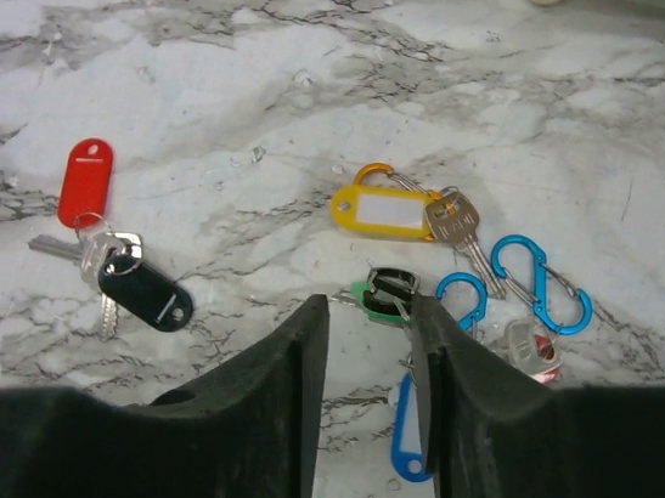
Gripper aimed at the black oblong plastic tag at (134, 284), within 5 cm?
Answer: No.
Which way must you shift to be aligned with the red tag at (90, 160): left or right? Use a full sentence.
Answer: Relative to the gripper, the red tag at (90, 160) is on the left.
fingertips to the red tag at (90, 160), forward component along the gripper's axis only in cm? Use a full sentence.
Answer: Measured along the approach axis, the fingertips are short of the red tag at (90, 160) by 10.8 cm.
Measured only along the gripper's pointing direction, how far away from the fingertips is the black oblong plastic tag at (134, 284) in cm? Use a full sentence.
Answer: Depth-wise, along the approach, the black oblong plastic tag at (134, 284) lies in front of the fingers by 4.9 cm.
